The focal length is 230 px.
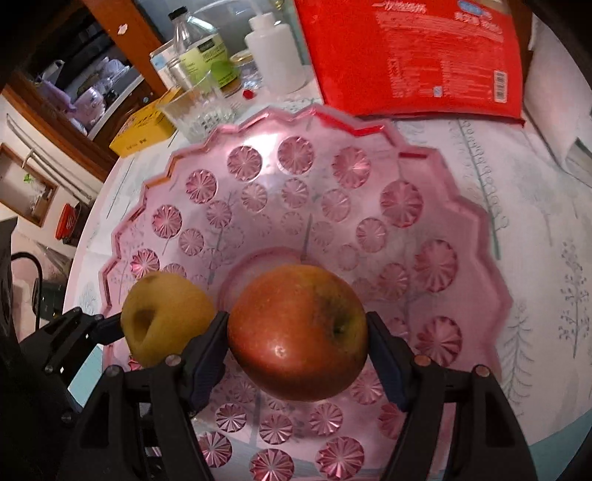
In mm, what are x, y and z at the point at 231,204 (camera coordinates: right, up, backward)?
(-55, 43, -181)

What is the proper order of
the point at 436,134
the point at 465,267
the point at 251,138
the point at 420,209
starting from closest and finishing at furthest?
the point at 465,267, the point at 420,209, the point at 251,138, the point at 436,134

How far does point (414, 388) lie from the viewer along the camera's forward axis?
61 mm

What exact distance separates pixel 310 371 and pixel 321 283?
0.121 ft

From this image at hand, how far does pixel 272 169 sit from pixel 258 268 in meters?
0.08

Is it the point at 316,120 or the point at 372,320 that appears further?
the point at 316,120

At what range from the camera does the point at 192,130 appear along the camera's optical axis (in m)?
0.24

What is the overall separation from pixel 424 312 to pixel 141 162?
449 mm

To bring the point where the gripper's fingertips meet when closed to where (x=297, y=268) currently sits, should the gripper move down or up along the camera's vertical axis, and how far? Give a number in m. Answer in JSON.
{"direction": "up", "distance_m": 0.030}

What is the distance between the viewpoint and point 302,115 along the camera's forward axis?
0.14 meters

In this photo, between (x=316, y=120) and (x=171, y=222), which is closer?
(x=316, y=120)

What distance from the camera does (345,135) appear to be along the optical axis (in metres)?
0.13

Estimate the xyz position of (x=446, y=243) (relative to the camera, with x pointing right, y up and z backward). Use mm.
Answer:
(81, 6, -103)

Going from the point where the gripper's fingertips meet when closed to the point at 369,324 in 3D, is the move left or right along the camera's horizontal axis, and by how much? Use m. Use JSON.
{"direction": "right", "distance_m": 0.033}

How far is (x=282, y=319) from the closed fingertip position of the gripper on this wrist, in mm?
47

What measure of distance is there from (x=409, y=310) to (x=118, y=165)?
55.7 cm

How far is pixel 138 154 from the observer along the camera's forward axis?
0.33 metres

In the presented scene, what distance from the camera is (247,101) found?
280 mm

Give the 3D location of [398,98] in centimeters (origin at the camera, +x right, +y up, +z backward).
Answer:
(9.8, 15.1, -16.4)

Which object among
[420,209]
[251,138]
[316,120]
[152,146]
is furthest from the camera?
[152,146]

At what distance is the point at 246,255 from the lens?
0.19 meters

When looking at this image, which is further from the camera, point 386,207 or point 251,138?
point 251,138

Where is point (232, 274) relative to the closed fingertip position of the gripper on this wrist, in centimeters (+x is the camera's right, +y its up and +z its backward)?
(-5.5, 2.0, -5.6)

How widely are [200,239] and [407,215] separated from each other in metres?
0.16

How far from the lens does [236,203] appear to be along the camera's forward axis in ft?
0.59

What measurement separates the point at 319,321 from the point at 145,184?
0.18 meters

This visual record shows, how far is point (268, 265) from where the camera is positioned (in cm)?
18.0
